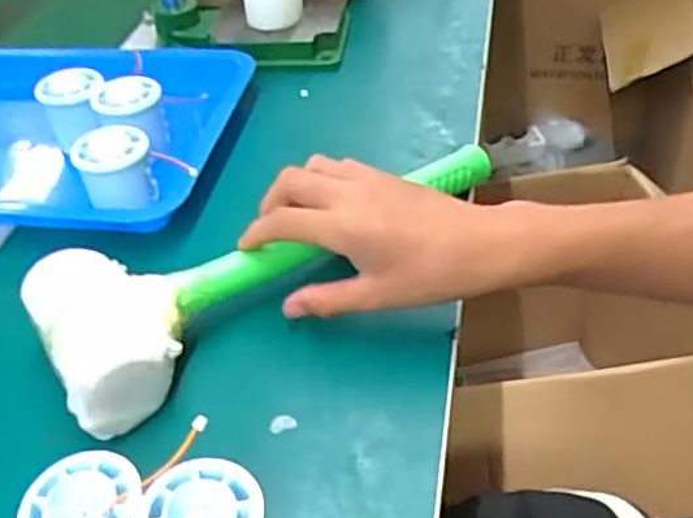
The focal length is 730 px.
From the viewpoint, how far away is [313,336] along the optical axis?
0.471 metres

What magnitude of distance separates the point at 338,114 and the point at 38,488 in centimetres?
44.9

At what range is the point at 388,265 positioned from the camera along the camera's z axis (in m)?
0.415

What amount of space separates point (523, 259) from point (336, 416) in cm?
13.8

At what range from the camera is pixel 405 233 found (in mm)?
412

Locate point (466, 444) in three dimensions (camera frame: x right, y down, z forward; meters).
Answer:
(0.128, 0.200, 0.789)

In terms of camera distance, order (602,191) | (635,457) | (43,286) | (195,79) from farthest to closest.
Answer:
1. (602,191)
2. (635,457)
3. (195,79)
4. (43,286)

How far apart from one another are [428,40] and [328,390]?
44.5 centimetres

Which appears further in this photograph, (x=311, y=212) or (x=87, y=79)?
(x=87, y=79)

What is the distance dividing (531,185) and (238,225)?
0.578 m

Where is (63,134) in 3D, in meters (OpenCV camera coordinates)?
(-0.249, -0.110, 0.632)

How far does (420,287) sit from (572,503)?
0.239 meters

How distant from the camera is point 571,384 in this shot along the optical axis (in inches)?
31.95

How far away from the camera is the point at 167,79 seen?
66.2cm

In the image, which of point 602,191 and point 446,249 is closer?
point 446,249

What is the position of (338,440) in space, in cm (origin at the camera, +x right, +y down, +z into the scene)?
(-0.4, 10.1, 40.4)

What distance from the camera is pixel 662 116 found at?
4.837ft

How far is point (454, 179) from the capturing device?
54.3cm

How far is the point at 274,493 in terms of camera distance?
0.376 metres

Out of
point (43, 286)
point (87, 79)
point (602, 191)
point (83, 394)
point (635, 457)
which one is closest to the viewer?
point (83, 394)

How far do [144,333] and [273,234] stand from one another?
97 mm

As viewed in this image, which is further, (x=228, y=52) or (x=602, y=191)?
(x=602, y=191)

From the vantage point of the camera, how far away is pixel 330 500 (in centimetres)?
37.5
